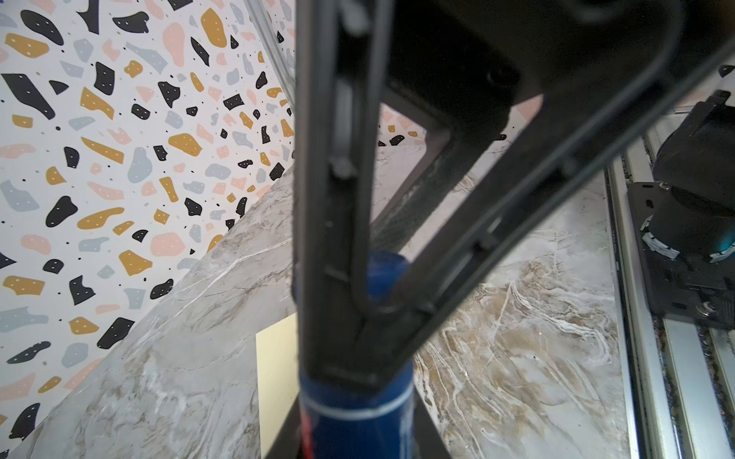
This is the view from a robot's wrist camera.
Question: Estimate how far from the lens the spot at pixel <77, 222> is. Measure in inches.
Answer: The camera sees the spot at pixel <77, 222> at a depth of 17in.

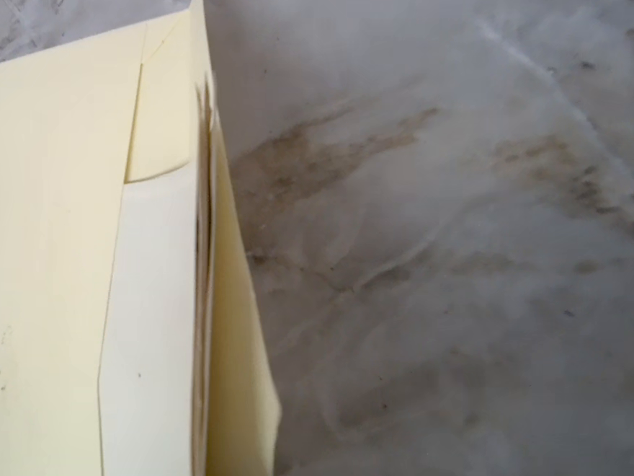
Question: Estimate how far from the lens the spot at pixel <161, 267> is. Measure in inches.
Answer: The camera sees the spot at pixel <161, 267> at a depth of 5in.

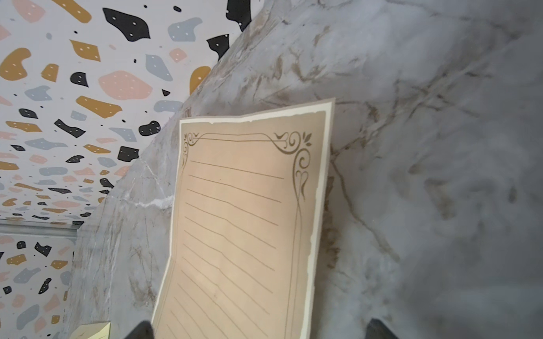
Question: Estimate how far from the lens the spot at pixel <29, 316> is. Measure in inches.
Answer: The camera sees the spot at pixel <29, 316> at a depth of 27in.

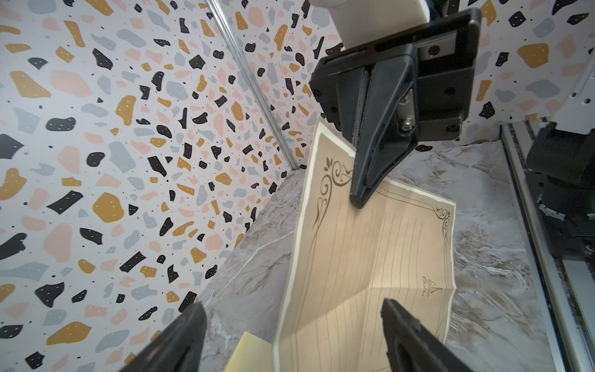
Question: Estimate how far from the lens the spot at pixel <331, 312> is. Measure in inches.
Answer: The camera sees the spot at pixel <331, 312> at a depth of 5in.

